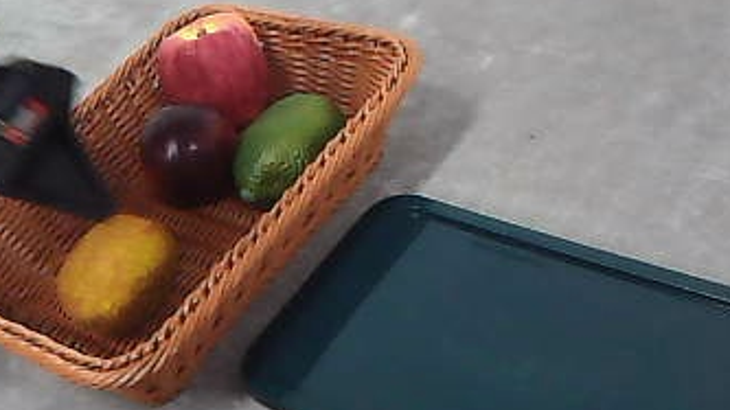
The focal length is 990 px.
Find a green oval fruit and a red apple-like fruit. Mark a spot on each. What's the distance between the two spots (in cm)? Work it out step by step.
Green oval fruit: pixel (290, 132), depth: about 56.7 cm
Red apple-like fruit: pixel (213, 62), depth: about 60.9 cm
Gap in the image plane: about 6.8 cm
Depth gap = 60.9 - 56.7 = 4.2 cm
Distance = sqrt(gap in the image plane^2 + depth gap^2) = sqrt(6.8^2 + 4.2^2) = 8.0 cm
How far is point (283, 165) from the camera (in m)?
0.563
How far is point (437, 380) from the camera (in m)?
0.494
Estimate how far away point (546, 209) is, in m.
0.559
